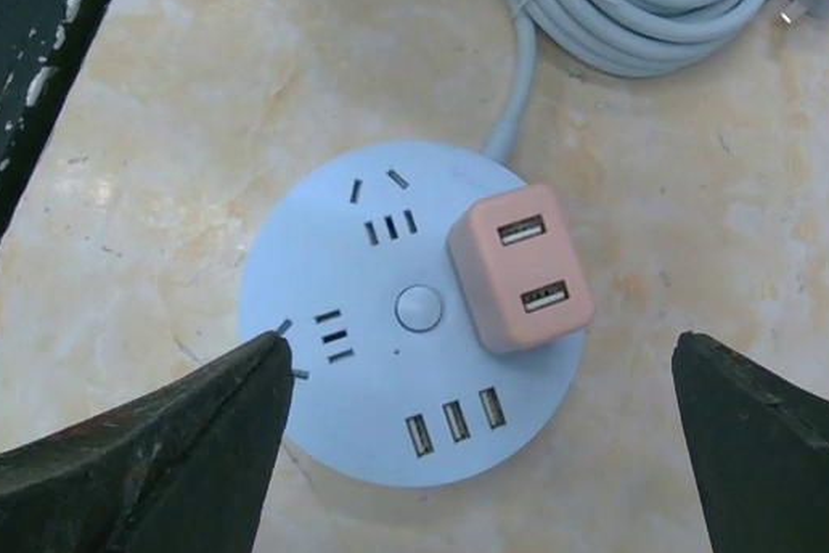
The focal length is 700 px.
Query: Compute the distance along the gripper's forward axis from the finger tips to the pink USB plug at x=516, y=261. Give it in cm. No need to be exact. Number only.
Result: 3
